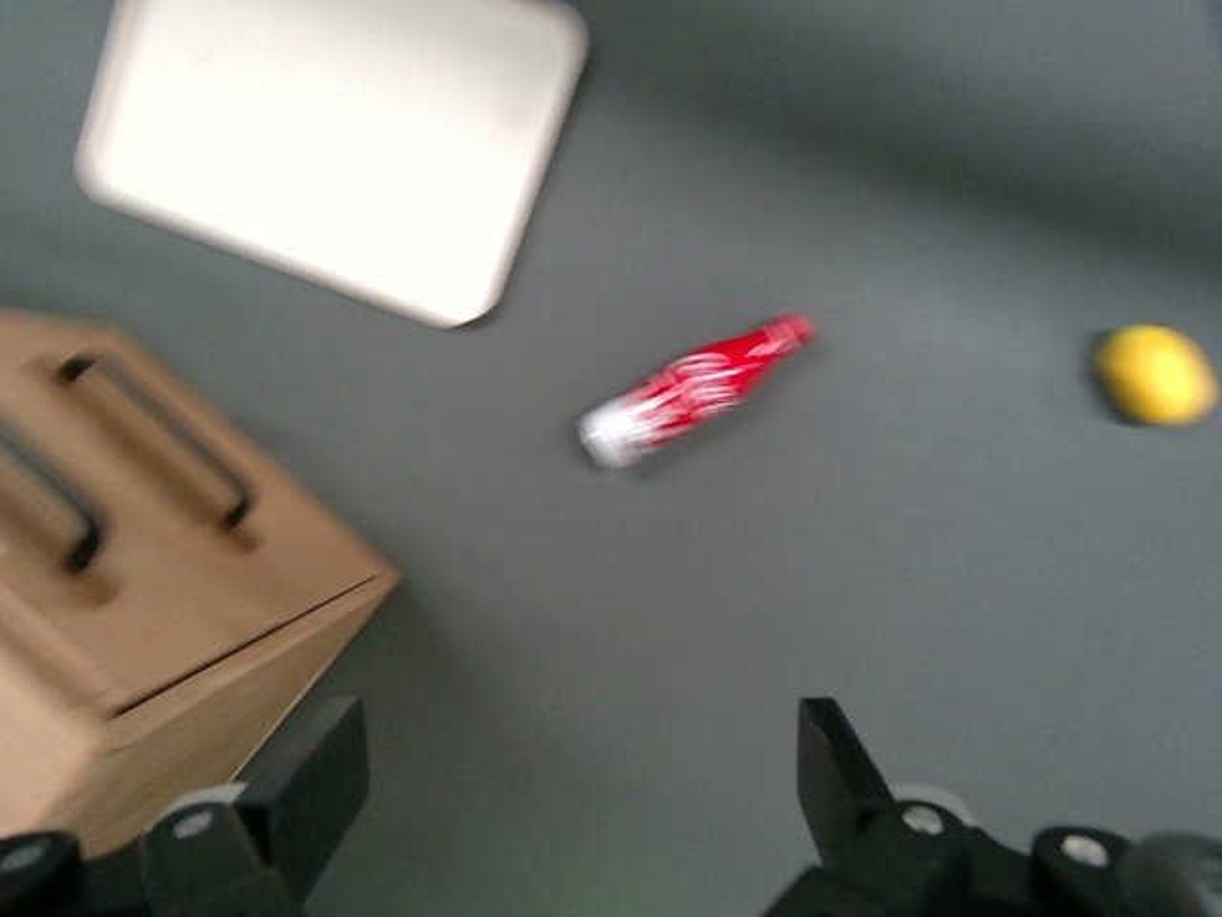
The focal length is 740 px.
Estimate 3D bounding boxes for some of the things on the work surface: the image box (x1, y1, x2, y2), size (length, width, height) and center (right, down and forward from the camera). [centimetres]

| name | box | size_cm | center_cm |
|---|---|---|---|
| red bottle | [579, 315, 815, 468] | [20.1, 5.2, 4.1] | [7.0, -5.8, 59.6] |

